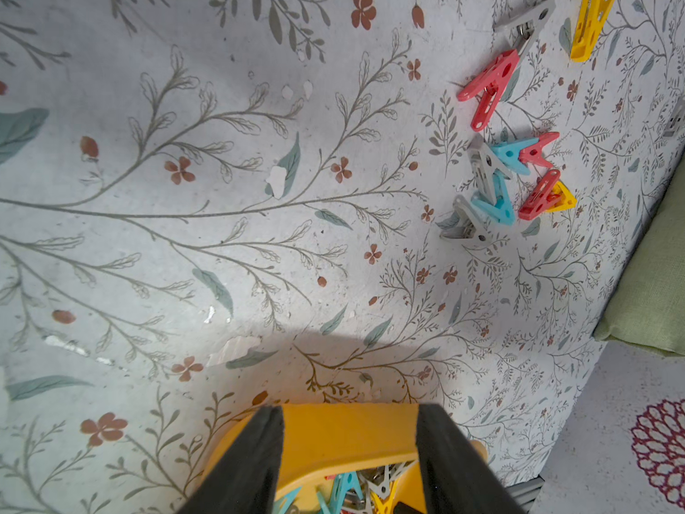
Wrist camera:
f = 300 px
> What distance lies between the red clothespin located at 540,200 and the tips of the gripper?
28.2 centimeters
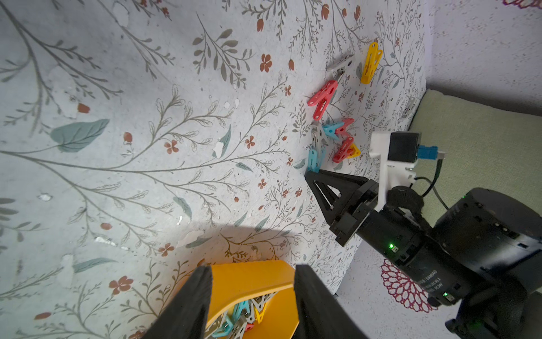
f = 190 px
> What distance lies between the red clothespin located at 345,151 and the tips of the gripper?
31.2 centimeters
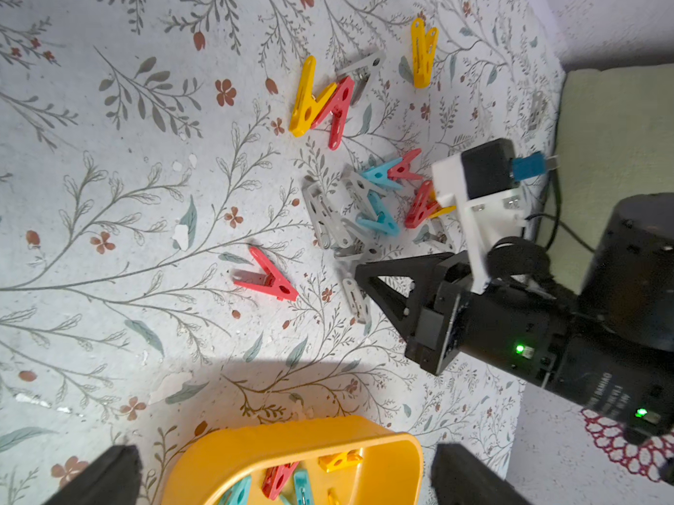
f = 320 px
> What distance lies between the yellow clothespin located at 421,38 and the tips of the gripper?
37.2 centimeters
